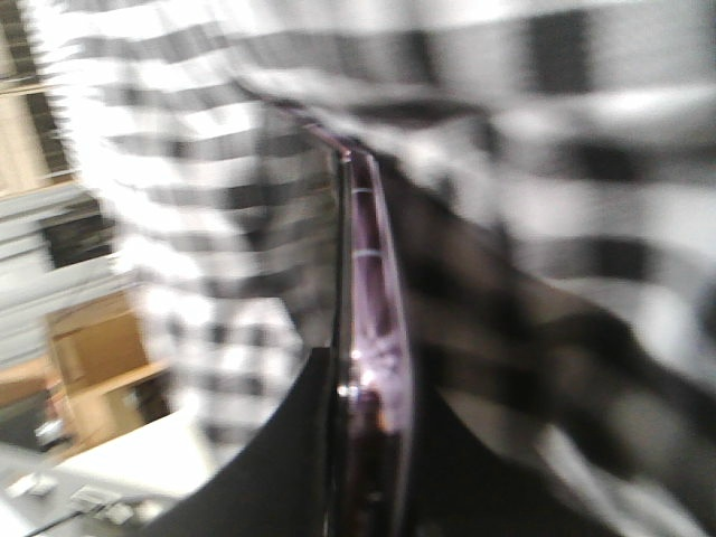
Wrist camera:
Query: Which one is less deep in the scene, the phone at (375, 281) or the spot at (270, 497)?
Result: The spot at (270, 497).
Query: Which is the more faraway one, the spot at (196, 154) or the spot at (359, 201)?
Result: The spot at (196, 154) sits farther back.
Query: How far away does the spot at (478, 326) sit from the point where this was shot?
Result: Around 14.7 centimeters.
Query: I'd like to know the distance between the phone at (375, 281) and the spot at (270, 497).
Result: Just about 5.1 centimeters.
